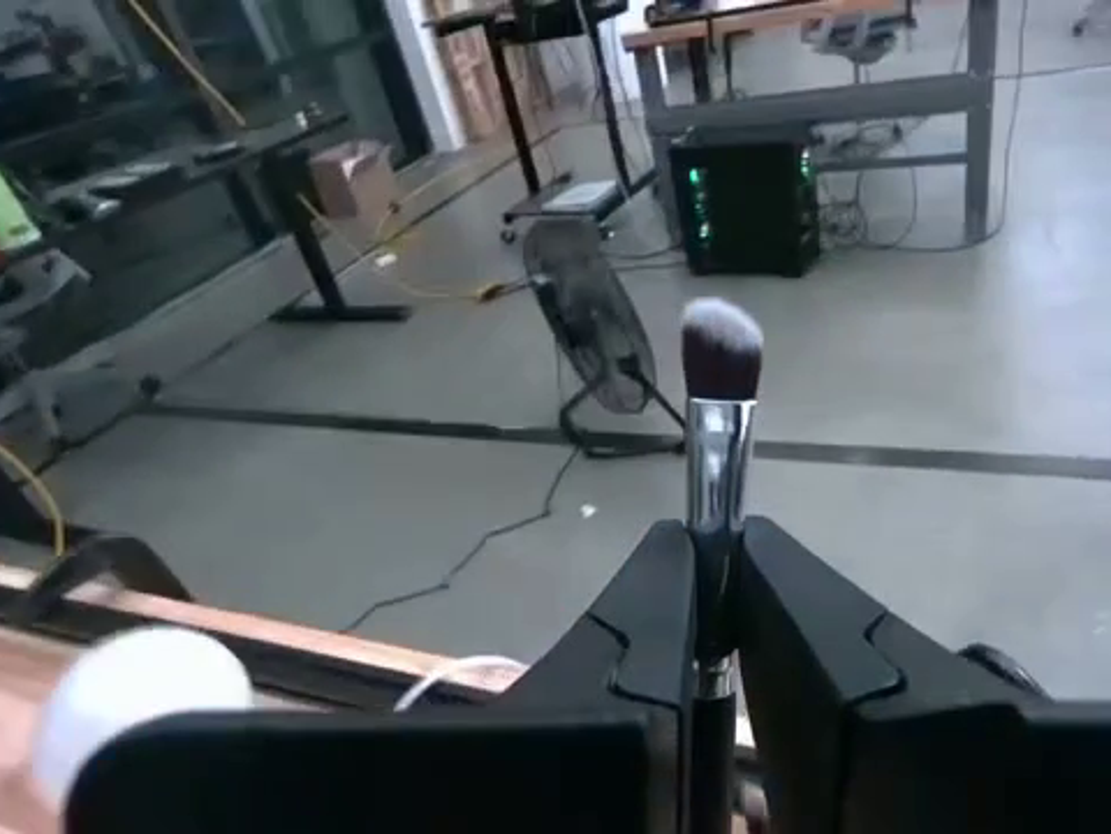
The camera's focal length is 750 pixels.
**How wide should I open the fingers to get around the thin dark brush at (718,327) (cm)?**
~1.0 centimetres

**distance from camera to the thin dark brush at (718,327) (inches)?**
~3.9 inches

